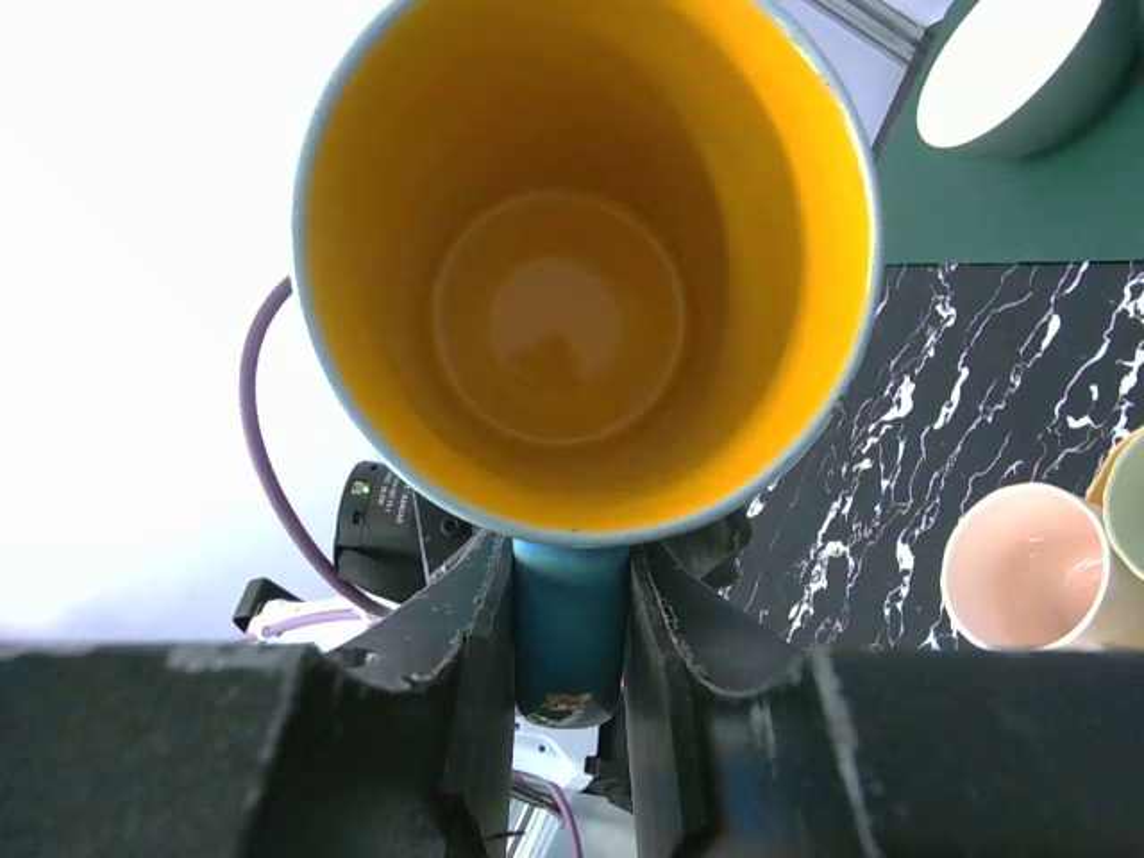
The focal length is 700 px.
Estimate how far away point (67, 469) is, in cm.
72.1
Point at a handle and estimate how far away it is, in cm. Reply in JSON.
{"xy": [569, 590], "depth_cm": 12.2}
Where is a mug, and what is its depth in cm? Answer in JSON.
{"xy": [585, 218], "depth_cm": 14.7}
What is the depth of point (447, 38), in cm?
9.8
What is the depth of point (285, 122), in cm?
69.2
